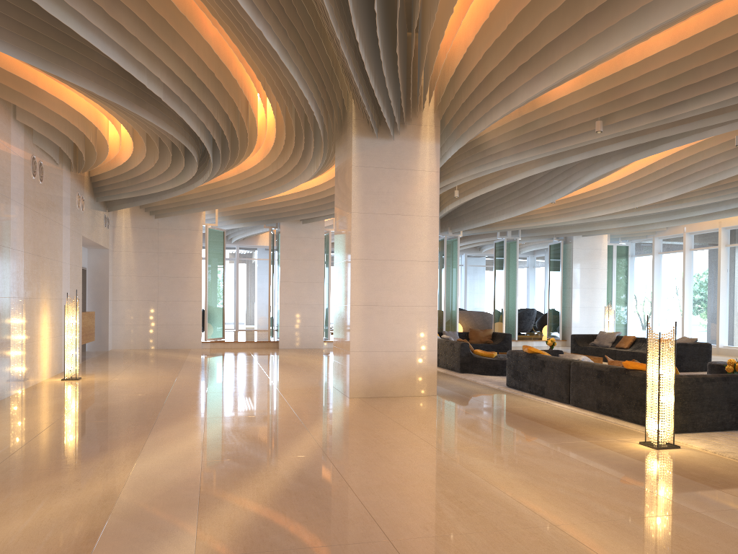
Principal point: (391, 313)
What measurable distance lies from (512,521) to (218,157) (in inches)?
365

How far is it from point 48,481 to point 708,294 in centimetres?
1804

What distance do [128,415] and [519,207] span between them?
10717 mm

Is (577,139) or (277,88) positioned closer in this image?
(277,88)

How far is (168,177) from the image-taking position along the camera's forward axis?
12.2 meters

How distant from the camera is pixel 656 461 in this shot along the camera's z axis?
5.28 meters

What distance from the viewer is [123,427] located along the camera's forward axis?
21.1 ft

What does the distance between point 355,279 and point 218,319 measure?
1067 centimetres

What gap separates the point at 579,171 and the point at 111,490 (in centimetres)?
969

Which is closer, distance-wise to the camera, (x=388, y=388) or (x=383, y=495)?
(x=383, y=495)

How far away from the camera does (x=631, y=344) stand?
14.7 meters

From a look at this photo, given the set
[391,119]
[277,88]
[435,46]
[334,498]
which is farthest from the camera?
[391,119]

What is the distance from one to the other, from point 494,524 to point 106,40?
530 centimetres

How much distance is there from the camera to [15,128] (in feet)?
28.2

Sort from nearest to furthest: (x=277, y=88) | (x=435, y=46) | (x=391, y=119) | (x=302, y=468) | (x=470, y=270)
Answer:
(x=302, y=468) < (x=435, y=46) < (x=277, y=88) < (x=391, y=119) < (x=470, y=270)

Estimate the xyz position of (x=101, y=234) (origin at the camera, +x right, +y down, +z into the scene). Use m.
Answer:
(-6.89, -1.88, 15.20)

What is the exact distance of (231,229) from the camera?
72.1 feet

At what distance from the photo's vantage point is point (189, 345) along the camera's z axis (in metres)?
17.5

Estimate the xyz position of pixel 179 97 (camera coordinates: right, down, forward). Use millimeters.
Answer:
(-2389, -2450, 7227)

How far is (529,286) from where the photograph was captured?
28214mm

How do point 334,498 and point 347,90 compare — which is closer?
point 334,498

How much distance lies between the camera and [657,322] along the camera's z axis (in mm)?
20289

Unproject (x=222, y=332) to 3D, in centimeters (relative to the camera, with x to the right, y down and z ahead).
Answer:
(-489, 53, 1851)
